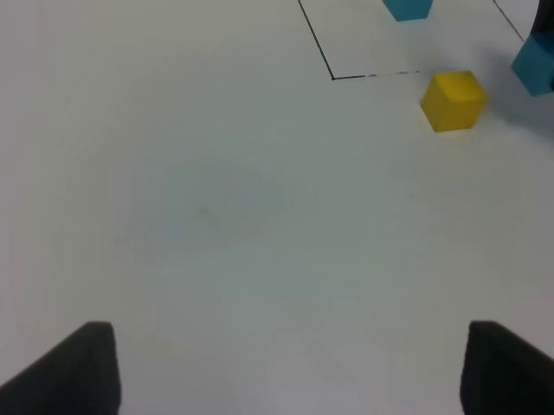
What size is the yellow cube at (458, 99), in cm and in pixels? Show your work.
Physical span ≈ 6.0 cm
Opposite edges: (421, 104), (486, 96)
Span in the image = √((486 − 421)² + (104 − 96)²) = 65 px
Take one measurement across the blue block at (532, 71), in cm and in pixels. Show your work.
Physical span ≈ 4.9 cm
Opposite edges: (532, 34), (532, 95)
Span in the image = 95 − 34 = 61 px
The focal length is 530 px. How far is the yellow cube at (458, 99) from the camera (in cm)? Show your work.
Distance = focal length × physical span ÷ span in the image = 530 × 6.0 ÷ 65 = 48.9 cm
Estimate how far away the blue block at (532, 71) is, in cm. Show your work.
Distance = focal length × physical span ÷ span in the image = 530 × 4.9 ÷ 61 = 42.6 cm
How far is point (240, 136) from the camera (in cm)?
48.0
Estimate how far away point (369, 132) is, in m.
0.494
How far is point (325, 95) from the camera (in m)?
0.520
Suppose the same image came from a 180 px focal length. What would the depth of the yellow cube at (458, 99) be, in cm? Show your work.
Distance = focal length × physical span ÷ span in the image = 180 × 6.0 ÷ 65 = 16.6 cm
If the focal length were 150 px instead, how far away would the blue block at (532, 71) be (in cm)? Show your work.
Distance = focal length × physical span ÷ span in the image = 150 × 4.9 ÷ 61 = 12.0 cm
